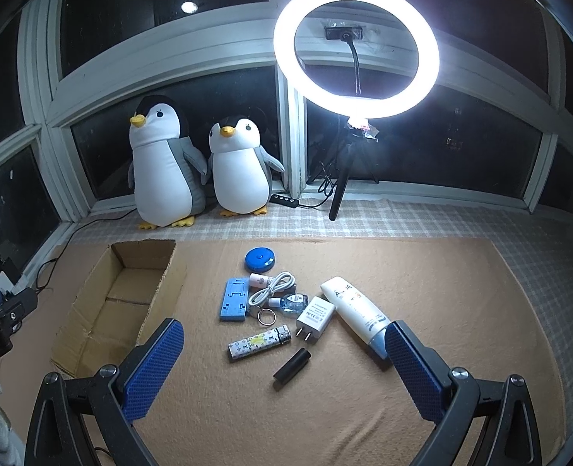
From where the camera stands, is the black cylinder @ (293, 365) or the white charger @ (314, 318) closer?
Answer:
The black cylinder.
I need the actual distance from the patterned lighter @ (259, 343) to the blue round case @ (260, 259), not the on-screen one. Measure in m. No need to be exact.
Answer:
Roughly 0.15 m.
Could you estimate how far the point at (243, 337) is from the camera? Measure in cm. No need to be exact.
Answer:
Roughly 29 cm.
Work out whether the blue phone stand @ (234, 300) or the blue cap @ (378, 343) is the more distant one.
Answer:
The blue phone stand.
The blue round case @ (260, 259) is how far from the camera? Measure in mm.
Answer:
Roughly 391 mm.
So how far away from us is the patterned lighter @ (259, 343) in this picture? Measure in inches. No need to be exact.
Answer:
Roughly 11 in.
